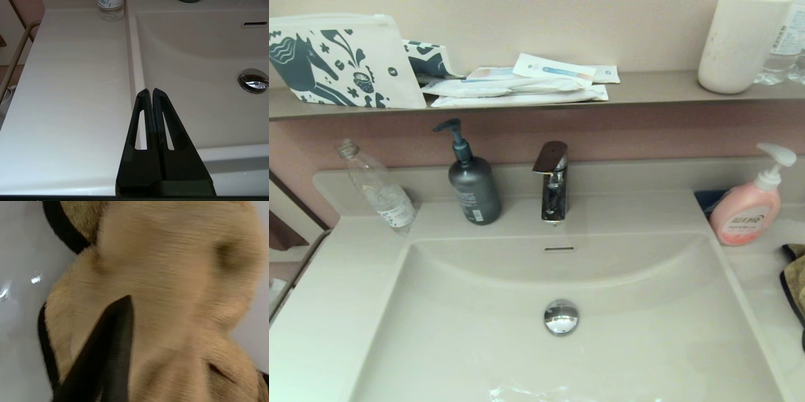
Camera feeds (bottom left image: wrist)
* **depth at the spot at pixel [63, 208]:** 20.5cm.
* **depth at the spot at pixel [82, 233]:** 20.6cm.
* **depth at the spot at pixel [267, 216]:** 23.7cm.
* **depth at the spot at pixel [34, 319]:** 22.0cm.
